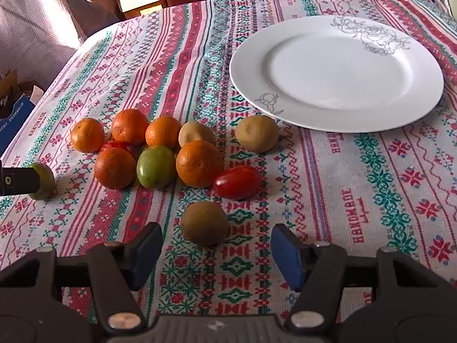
Q1. Suppose the green fruit at (155, 168) gets towed away from the tomato at (241, 181). Which side of the green fruit at (155, 168) is at the front, right or left?
A: right
B: left
A1. B

Q2. In this frame rotated by 180 degrees, is the tomato at (241, 181) to the left or right of the green fruit at (155, 168)?
A: right
B: left
A2. B

